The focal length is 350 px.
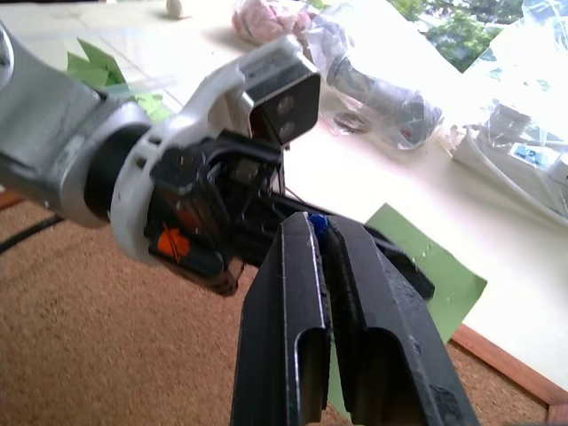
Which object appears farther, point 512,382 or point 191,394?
point 512,382

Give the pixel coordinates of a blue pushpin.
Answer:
(315, 222)

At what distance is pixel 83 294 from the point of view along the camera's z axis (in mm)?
215

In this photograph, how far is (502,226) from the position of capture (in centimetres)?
35.8

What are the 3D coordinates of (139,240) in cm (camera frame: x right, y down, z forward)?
(-5.4, 1.0, 13.3)

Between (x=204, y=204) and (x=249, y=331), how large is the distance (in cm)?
7.2

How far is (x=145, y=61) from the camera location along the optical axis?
0.431m

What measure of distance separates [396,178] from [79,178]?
1.090 ft

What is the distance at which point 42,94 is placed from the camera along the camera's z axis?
0.455 feet

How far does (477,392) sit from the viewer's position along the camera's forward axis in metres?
0.214

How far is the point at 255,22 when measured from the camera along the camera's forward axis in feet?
1.541

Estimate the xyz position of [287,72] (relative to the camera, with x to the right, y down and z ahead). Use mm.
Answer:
(3, -62, 152)

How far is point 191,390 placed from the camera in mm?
187

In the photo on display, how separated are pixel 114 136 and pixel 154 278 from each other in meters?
0.120

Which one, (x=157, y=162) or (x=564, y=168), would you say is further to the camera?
(x=564, y=168)

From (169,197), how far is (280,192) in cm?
4.5

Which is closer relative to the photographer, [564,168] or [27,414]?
[27,414]

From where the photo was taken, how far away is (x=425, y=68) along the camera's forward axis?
16.48 inches
